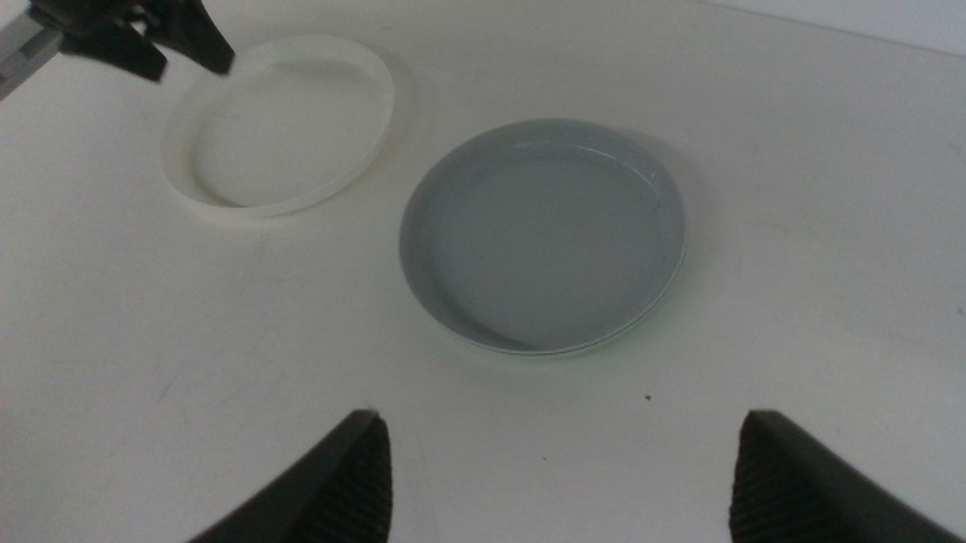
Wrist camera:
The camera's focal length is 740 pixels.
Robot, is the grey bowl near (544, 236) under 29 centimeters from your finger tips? no
